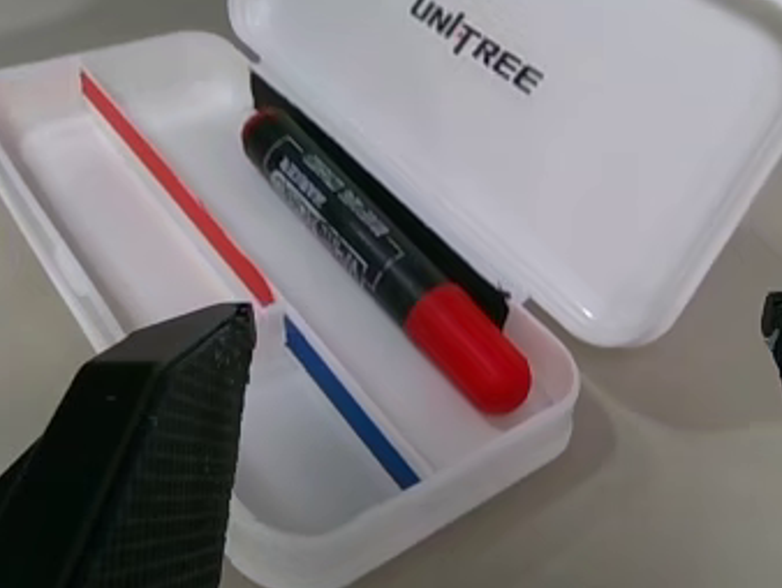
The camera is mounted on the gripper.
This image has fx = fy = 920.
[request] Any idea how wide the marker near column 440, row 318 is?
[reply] approx. 14 millimetres
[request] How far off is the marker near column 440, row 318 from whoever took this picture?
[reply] approx. 193 millimetres
